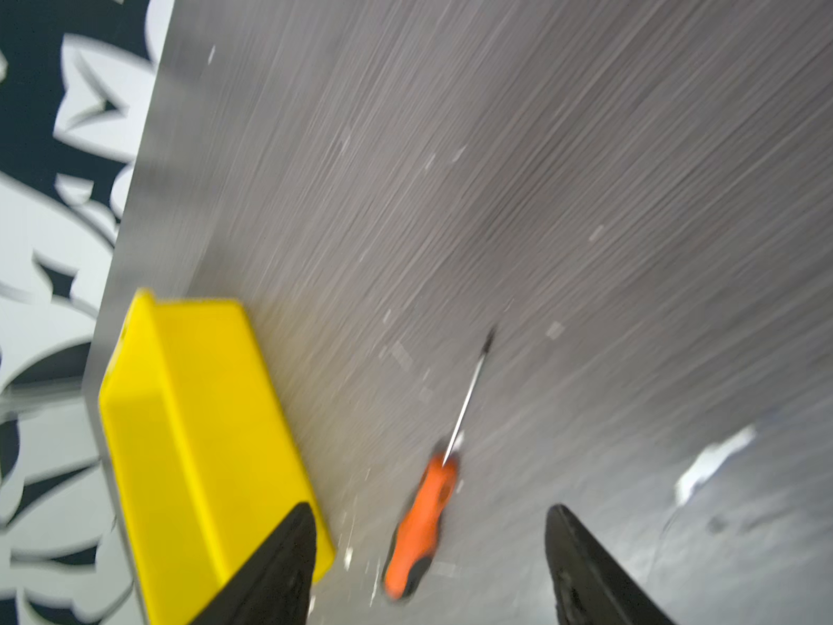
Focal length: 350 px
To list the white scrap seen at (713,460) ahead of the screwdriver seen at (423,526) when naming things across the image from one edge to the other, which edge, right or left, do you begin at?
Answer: right
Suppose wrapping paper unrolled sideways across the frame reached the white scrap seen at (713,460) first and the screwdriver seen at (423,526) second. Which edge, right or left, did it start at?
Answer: right
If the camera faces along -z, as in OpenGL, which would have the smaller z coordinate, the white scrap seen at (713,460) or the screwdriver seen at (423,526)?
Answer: the screwdriver
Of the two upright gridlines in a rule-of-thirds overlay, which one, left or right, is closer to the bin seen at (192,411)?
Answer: left
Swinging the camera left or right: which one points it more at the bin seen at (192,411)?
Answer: left
